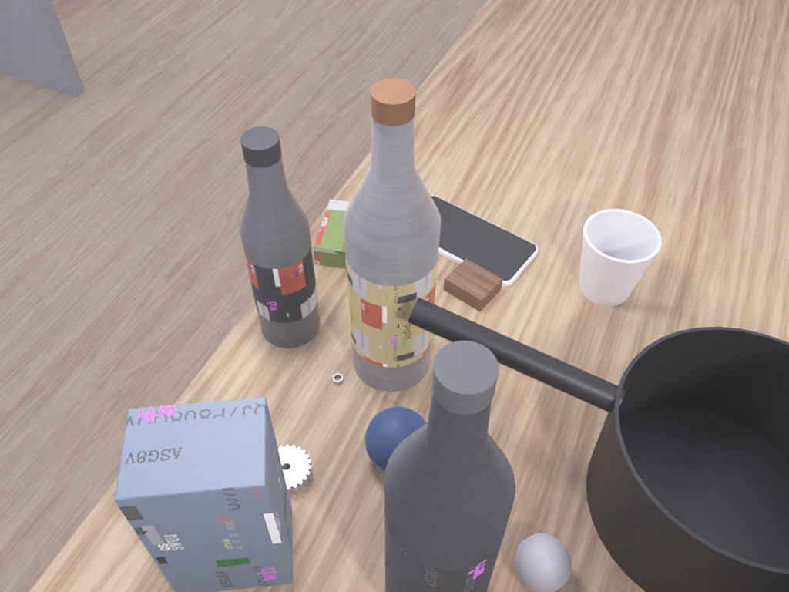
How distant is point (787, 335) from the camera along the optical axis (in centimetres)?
72.2

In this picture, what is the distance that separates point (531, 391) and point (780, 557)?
0.785 ft

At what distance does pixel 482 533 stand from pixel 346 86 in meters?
2.423

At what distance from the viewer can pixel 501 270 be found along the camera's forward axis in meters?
0.766

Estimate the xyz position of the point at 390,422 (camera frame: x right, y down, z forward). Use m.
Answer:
(-0.003, 0.104, 0.590)

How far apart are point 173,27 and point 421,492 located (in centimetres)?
292.9

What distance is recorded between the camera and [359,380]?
0.683m

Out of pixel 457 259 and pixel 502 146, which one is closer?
pixel 457 259

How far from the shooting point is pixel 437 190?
2.833 feet

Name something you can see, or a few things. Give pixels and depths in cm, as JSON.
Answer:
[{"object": "ball", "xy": [542, 563], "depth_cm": 52.9}]

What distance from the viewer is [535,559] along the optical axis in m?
0.532

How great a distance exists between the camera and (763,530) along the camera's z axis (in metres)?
0.585

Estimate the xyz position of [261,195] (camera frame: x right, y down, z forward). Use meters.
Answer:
(-0.107, -0.081, 0.576)

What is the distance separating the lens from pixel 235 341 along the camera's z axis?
713mm

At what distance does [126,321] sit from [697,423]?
1.596 meters

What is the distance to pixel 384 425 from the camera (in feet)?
1.932

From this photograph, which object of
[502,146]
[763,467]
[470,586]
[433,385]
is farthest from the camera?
[502,146]

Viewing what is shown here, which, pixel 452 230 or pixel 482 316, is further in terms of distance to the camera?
pixel 452 230
